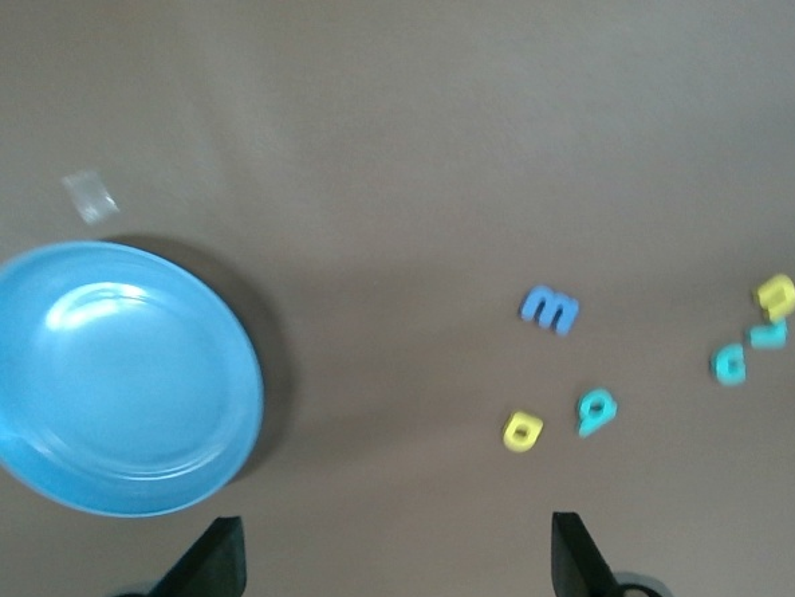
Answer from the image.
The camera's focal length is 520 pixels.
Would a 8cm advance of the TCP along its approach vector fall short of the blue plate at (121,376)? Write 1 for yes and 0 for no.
1
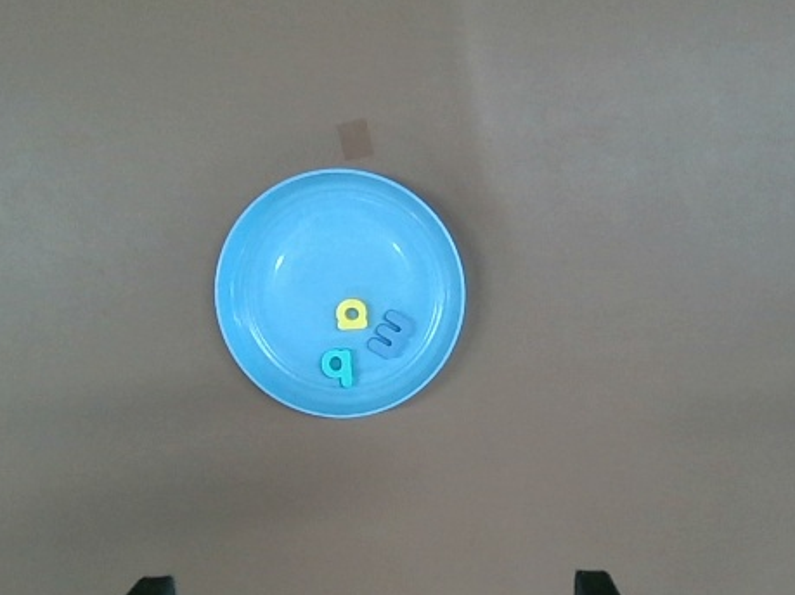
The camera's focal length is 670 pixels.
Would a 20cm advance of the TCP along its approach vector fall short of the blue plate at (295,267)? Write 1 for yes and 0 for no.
1
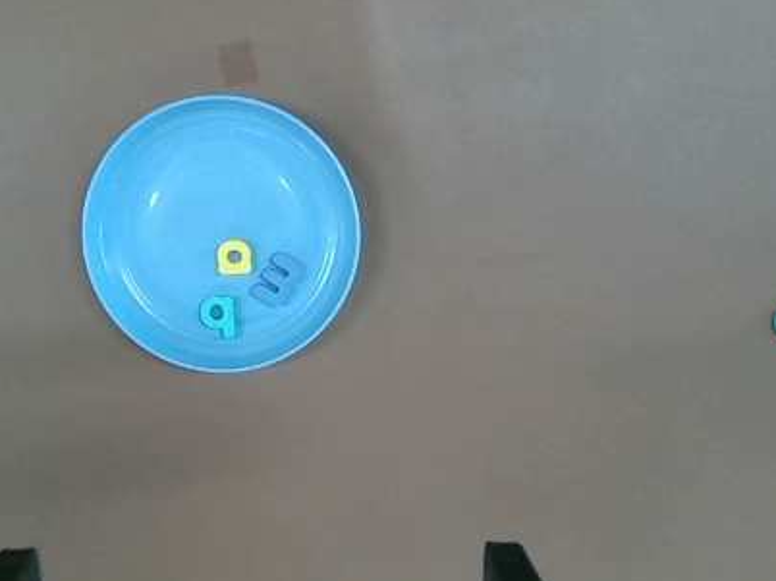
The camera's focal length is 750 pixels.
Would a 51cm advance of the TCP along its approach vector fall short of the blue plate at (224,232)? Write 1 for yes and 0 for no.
0
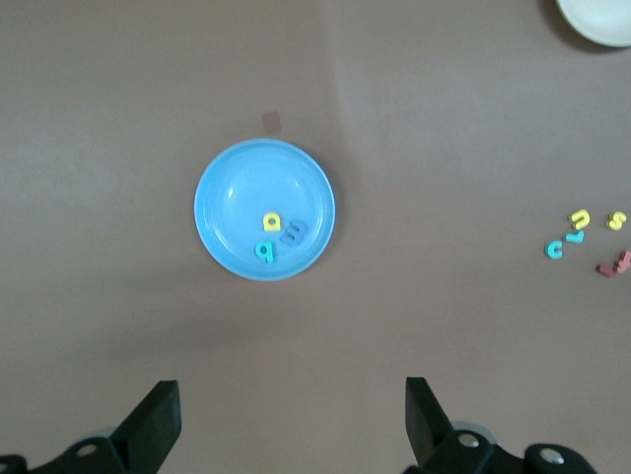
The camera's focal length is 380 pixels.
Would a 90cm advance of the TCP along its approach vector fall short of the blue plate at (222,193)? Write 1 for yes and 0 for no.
0
